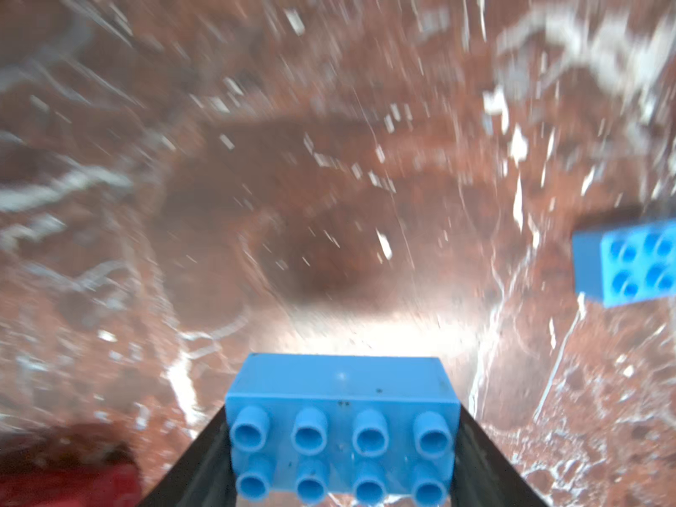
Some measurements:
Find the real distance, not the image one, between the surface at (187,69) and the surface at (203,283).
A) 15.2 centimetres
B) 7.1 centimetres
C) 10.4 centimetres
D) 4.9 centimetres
C
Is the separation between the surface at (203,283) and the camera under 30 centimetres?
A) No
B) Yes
B
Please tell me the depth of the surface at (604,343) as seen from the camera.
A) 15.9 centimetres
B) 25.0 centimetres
A
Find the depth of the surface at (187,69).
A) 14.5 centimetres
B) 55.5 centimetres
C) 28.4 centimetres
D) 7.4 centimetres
A
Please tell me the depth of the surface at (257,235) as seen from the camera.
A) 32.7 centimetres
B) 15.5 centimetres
B
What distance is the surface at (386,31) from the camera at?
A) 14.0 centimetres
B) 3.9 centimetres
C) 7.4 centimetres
A
